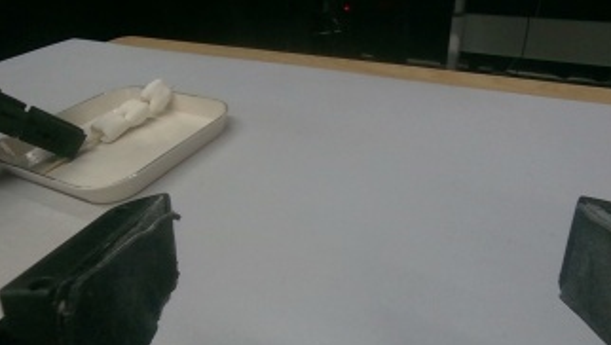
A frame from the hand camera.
The marshmallows located at (133,112) or the point at (397,281): which one is farther away from the camera?
Answer:
The marshmallows located at (133,112), I'd say.
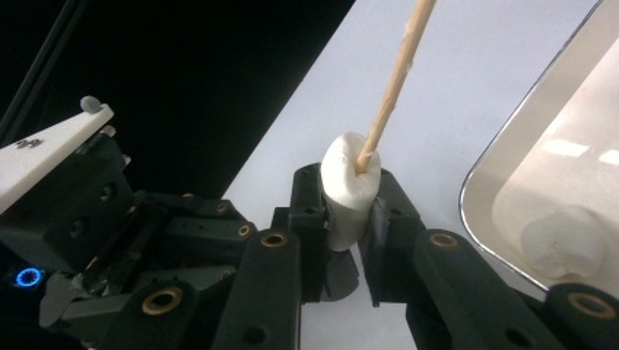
The point at (15,104) or the marshmallow located at (349,187): which one is farther away from the camera?
Answer:
The point at (15,104), I'd say.
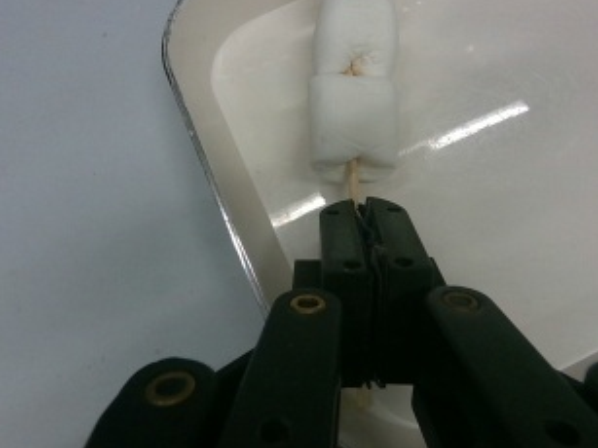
The wooden skewer located at (351,180) or the point at (447,14): which one is farther away from the camera?
Answer:
The point at (447,14), I'd say.
